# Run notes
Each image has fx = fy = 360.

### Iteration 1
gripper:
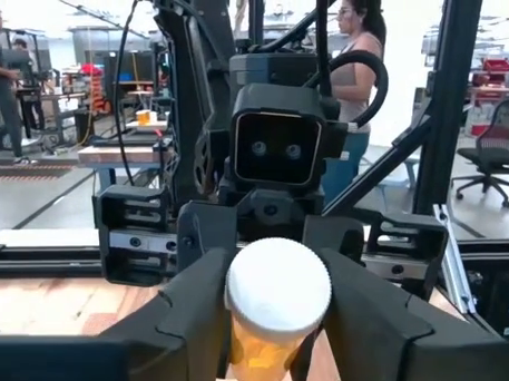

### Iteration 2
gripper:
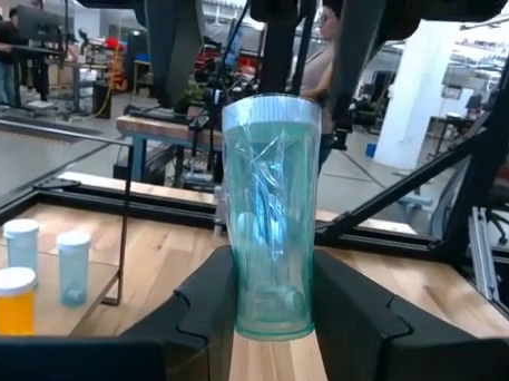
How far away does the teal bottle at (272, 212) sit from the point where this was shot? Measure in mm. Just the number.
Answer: 95
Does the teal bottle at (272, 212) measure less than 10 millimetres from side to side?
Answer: No
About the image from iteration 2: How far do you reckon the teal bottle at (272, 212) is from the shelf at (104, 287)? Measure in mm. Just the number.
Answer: 301
